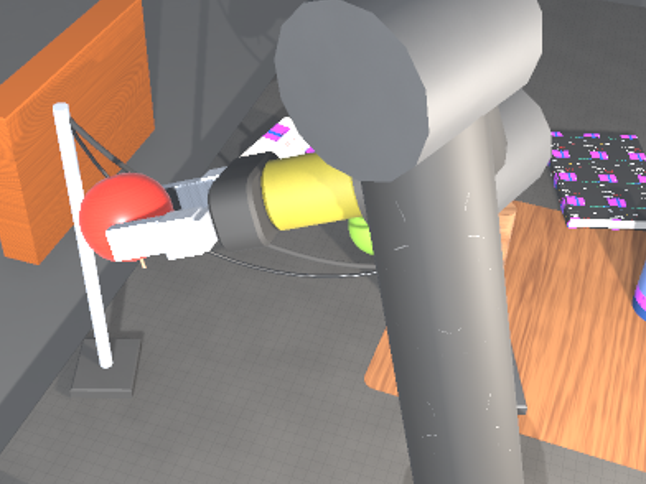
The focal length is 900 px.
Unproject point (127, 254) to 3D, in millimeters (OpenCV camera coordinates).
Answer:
(-140, 9, 646)

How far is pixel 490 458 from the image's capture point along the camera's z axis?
0.519 meters

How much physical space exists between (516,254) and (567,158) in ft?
0.732

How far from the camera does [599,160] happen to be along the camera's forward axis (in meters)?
1.325

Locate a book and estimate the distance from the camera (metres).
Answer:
(607,183), 1.282 metres

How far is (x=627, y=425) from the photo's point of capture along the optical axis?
978 millimetres

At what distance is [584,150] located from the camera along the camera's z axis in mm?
1343

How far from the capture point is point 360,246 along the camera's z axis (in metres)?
1.150

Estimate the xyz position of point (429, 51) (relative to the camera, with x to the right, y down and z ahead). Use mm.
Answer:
(44, -79, 374)

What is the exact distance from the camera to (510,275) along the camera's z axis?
115.3cm

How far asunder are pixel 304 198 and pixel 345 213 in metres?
0.031

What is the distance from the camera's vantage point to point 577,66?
5.149ft

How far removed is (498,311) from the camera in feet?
1.576

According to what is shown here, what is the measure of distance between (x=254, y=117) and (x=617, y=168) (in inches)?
21.69
